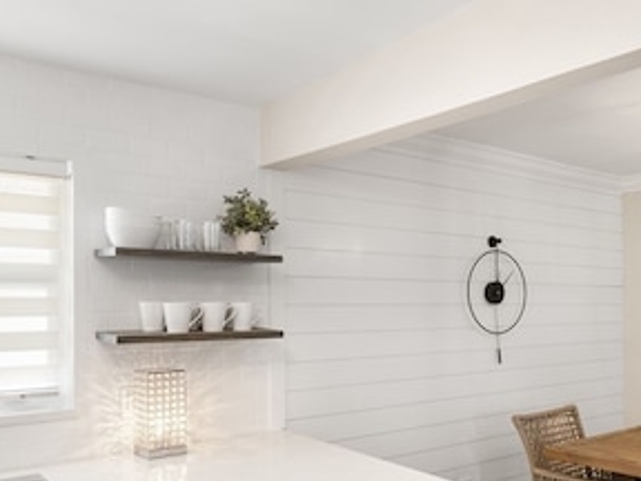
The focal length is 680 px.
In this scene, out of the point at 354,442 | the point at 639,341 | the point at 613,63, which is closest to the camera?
the point at 613,63

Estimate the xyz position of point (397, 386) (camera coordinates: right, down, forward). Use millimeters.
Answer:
(406, 761, 3438)

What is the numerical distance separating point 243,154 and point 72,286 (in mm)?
921

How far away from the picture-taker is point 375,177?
3469 mm

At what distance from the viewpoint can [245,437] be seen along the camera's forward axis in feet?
9.74

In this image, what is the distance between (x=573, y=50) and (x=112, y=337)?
6.18 feet

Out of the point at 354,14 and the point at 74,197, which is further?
the point at 74,197

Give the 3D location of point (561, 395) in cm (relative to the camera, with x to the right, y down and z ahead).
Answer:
(157, 101, 415)

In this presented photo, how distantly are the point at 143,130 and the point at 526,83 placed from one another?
1.66 m

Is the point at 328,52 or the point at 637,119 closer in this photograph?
the point at 328,52

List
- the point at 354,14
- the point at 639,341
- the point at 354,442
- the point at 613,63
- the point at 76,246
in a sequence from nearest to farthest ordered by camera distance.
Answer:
1. the point at 613,63
2. the point at 354,14
3. the point at 76,246
4. the point at 354,442
5. the point at 639,341

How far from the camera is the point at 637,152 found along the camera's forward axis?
3.88 metres

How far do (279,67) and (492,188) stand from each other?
1750mm

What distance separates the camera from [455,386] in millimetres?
3648

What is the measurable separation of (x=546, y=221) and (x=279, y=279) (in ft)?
6.42

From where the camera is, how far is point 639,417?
4459mm

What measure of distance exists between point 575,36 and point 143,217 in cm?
174

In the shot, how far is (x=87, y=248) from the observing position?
9.07 ft

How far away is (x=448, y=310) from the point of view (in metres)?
3.67

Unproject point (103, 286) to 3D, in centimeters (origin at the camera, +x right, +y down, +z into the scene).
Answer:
(-83, 19, 278)

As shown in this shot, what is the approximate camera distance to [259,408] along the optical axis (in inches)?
120

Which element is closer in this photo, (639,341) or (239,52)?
(239,52)

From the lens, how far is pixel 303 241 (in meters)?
3.23
